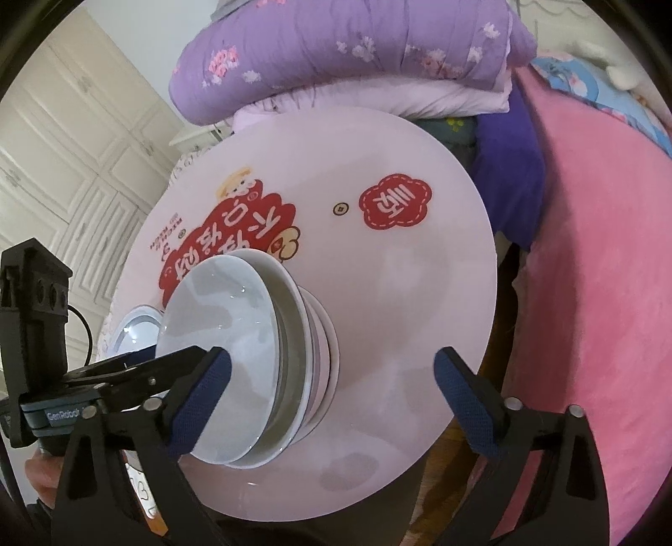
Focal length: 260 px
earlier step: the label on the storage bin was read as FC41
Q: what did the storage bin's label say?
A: FC41
Q: Give the range difference of pixel (233, 166) relative to the plate at (135, 332). Give it in cm. Roughly is fine.
A: 12
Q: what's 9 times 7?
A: 9 times 7 is 63.
Q: Pixel (141, 170) to the plate at (135, 332), how far (cm)? Roughly is fine.
A: 186
Q: Now determine: pixel (188, 183) or pixel (141, 170), which is farther from the camera?
A: pixel (141, 170)
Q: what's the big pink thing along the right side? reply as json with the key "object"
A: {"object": "bed"}
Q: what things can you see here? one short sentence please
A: there's a round table with a stack of white dishes, some folded bedding, a bed, white cabinets and a black gripper.
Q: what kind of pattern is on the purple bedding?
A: pink and white flowers
